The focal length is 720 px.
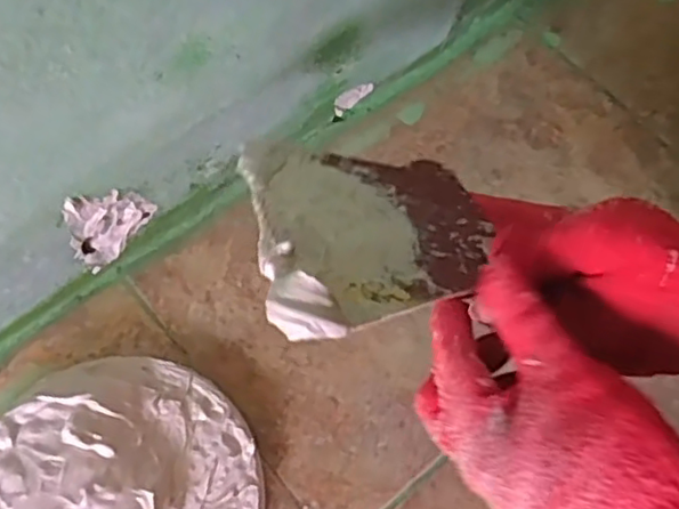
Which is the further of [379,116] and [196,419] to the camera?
[379,116]

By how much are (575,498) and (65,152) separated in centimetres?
29.4

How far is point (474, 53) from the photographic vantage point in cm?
61.5

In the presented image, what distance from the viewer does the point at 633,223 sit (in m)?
0.321

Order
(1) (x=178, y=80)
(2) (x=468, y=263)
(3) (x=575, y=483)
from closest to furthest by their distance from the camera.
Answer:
(3) (x=575, y=483)
(2) (x=468, y=263)
(1) (x=178, y=80)

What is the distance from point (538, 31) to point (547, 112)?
0.290ft

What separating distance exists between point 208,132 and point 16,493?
240mm

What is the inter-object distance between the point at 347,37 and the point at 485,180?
0.507ft

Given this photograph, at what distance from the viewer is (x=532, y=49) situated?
2.022 feet

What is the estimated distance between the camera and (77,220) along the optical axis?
0.428 metres

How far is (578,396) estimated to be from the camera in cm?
29.0

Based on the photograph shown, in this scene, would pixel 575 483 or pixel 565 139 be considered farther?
pixel 565 139

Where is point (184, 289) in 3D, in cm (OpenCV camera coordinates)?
(-10.8, 2.4, 49.9)

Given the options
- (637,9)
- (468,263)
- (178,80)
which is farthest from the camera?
(637,9)

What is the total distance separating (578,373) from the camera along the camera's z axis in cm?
29.5

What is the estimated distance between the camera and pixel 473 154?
1.855 feet

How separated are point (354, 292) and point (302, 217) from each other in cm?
6.0

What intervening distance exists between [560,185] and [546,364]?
29.4 cm

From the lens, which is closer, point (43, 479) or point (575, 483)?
point (575, 483)

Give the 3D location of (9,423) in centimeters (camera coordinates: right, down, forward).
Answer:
(-19.5, 10.0, 42.6)

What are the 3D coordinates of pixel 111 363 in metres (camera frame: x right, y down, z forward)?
(-0.145, 0.069, 0.456)

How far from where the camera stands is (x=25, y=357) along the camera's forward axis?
470mm

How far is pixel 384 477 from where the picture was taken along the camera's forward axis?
0.454m
